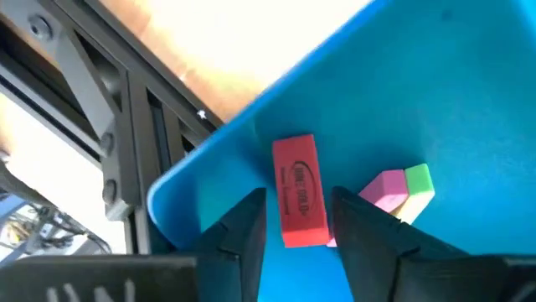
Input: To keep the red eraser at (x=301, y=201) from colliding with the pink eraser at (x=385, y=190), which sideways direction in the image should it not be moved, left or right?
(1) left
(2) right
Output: (2)
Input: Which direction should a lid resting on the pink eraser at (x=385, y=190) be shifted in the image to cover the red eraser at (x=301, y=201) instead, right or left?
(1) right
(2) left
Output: (2)
